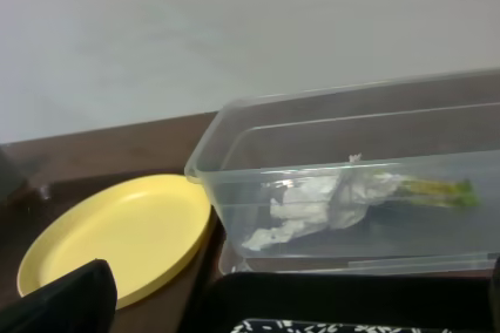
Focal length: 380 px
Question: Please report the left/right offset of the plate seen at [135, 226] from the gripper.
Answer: 17 cm left.

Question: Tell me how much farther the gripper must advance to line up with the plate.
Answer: 26 cm.

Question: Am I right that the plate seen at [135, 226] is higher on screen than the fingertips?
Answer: Yes.

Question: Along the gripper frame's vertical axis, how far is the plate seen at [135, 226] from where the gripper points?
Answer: 17 cm down.

